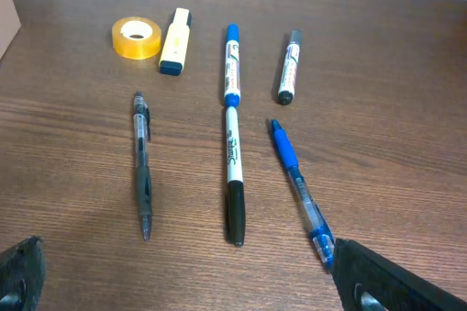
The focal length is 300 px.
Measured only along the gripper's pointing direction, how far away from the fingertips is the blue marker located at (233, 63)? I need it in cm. 25.7 cm from the fingertips.
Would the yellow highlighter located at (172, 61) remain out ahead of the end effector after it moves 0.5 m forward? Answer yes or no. No
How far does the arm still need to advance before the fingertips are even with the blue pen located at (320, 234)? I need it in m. That'd be 0.100 m.
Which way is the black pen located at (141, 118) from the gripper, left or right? I'm going with left.
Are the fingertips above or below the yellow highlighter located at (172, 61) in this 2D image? The fingertips appear below the yellow highlighter located at (172, 61) in the 2D image.
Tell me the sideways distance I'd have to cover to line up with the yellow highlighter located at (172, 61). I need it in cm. About 2.2 cm to the left.
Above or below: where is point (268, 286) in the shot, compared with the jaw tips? Point (268, 286) appears below the jaw tips in the shot.
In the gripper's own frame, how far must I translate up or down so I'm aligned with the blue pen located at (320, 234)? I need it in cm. Shift 7.9 cm down.
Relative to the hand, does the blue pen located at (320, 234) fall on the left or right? Right, no doubt.
